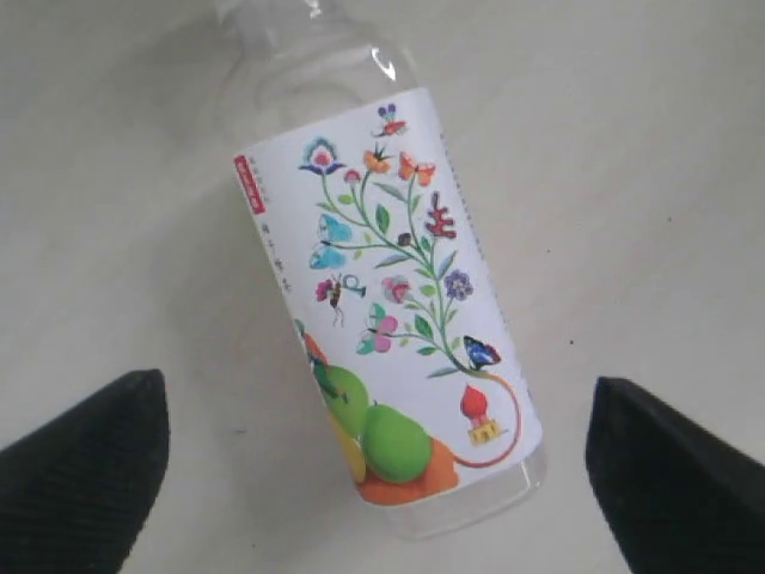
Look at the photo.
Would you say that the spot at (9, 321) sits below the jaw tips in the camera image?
No.
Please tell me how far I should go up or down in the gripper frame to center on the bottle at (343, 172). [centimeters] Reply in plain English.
The gripper's vertical error to the bottle at (343, 172), expressed in its own frame, is 4.1cm up.
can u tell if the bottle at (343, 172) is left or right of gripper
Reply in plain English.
The side of the gripper that the bottle at (343, 172) is on is the left.
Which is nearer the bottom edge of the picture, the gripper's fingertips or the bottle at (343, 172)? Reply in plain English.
The gripper's fingertips are closer to the bottom edge than the bottle at (343, 172).
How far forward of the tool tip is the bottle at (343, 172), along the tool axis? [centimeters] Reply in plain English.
Projected onto the approach axis, the distance from the fingertips to the bottle at (343, 172) comes to 4.4cm.
